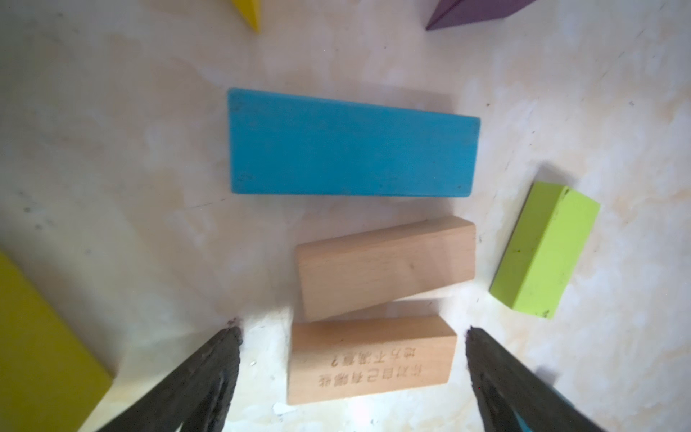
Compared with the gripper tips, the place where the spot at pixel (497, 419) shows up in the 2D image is lower.
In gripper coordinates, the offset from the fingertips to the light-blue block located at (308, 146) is 13 mm left, 70 mm up and 14 mm forward.
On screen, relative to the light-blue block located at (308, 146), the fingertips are lower.
